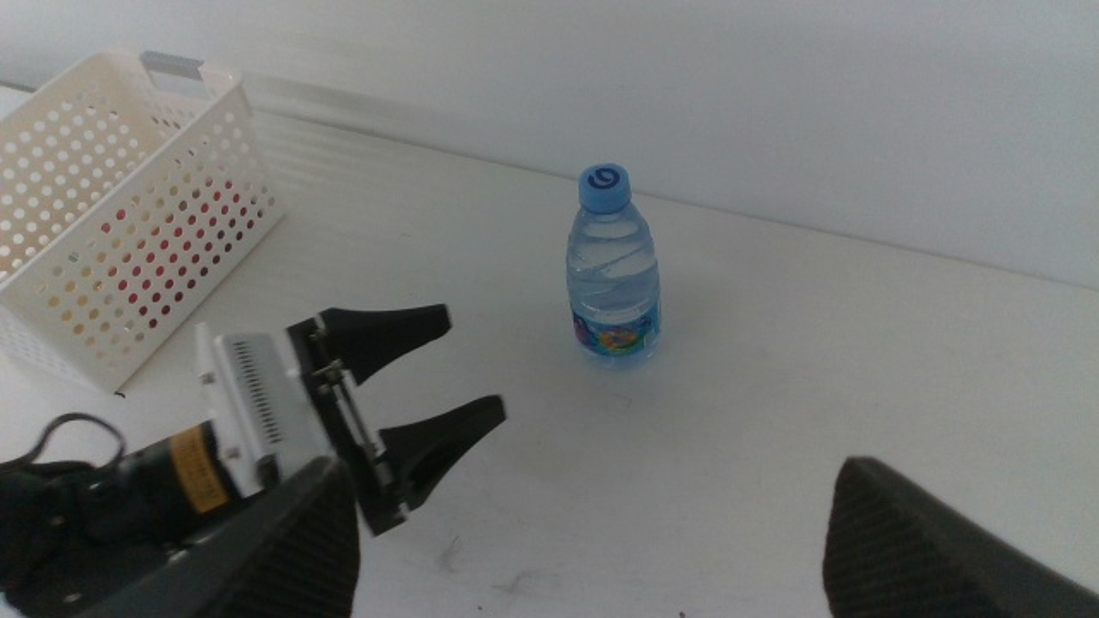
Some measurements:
Could you tell me whether the bottle at (612,275) would fit into a gap 2.8 centimetres wide?
no
To grasp the blue cap at (605,179), what opening width is needed (cm)?
3.0 centimetres
What is the distance between the camera and the bottle at (612,275) (cm)?
50.7 centimetres
Not the pixel distance, the real one: how far is the blue cap at (605,179) from the bottle at (612,275) (cm)?
6.9 centimetres
